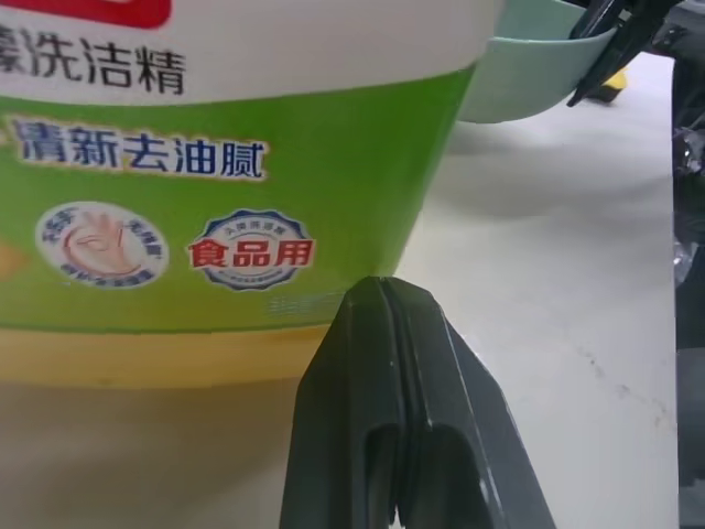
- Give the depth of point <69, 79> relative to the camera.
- 0.061 metres
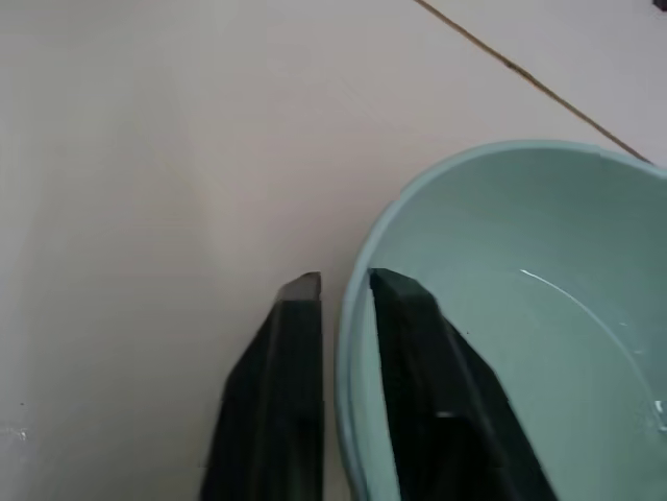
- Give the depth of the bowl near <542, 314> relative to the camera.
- 0.133 metres
